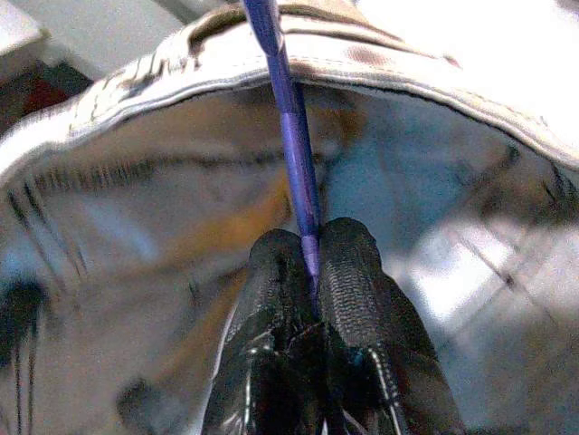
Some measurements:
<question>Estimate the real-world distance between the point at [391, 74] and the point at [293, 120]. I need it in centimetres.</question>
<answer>2.4 cm</answer>
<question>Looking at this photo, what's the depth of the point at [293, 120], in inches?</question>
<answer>3.4 in</answer>
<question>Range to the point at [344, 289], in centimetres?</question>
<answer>6.8 cm</answer>
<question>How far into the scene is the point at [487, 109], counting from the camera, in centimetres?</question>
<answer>8.0 cm</answer>
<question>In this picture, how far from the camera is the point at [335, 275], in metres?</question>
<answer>0.071 m</answer>
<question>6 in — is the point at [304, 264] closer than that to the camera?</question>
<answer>yes</answer>
